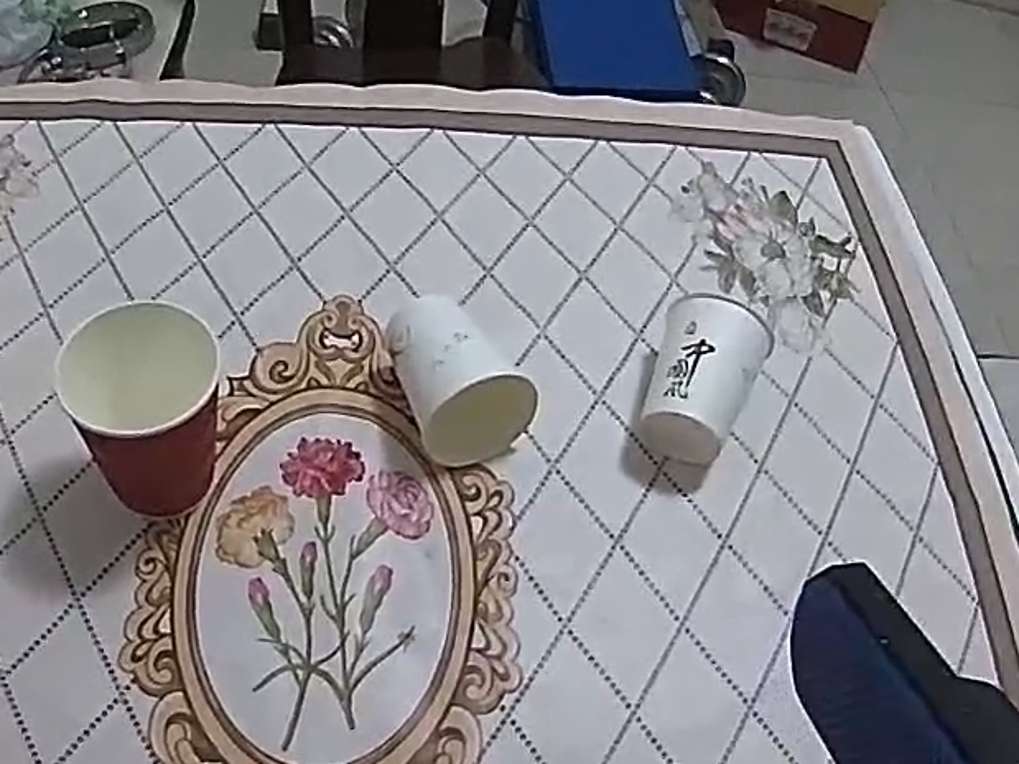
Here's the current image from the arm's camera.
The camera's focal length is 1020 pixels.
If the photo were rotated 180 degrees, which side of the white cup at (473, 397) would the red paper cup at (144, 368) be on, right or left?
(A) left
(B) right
(B)
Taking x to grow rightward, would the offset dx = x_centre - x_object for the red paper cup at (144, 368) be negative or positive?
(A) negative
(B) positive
(B)
